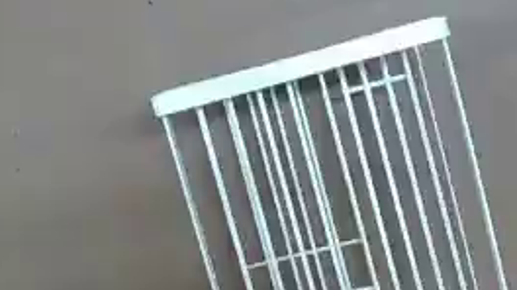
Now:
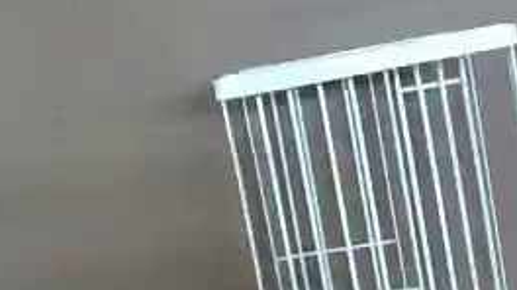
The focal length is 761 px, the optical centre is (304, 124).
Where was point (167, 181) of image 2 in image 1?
[125, 198]
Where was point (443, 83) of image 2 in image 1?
[388, 80]
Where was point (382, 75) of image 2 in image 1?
[322, 77]
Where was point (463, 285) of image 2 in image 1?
[426, 278]
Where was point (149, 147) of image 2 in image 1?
[105, 167]
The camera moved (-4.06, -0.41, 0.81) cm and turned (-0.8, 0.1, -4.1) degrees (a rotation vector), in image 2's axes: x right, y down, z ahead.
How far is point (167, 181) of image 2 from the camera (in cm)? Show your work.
In image 1: (125, 198)
Lens distortion: small
Corrected for the turn = (125, 198) rotated by (0.8, -0.1, 4.1) degrees = (119, 174)
Parallax in x = 119 − 167 = -48 px
Pixels from centre = 119 − 304 = -185 px
Depth = (focal length × move right − pixels from centre × move ahead) ÷ parallax = (761 × (-4.06) − (-185) × 0.81) ÷ (-48) = (-3089.66 − (-149.85)) ÷ (-48) = -2939.81 ÷ (-48) = 61.2 cm
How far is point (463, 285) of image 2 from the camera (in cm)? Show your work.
In image 1: (426, 278)
Lens distortion: small
Corrected for the turn = (426, 278) rotated by (0.8, -0.1, 4.1) degrees = (413, 275)
Parallax in x = 413 − 463 = -50 px
Pixels from centre = 413 − 304 = 109 px
Depth = (focal length × move right − pixels from centre × move ahead) ÷ parallax = (761 × (-4.06) − 109 × 0.81) ÷ (-50) = (-3089.66 − 88.29) ÷ (-50) = -3177.95 ÷ (-50) = 63.6 cm
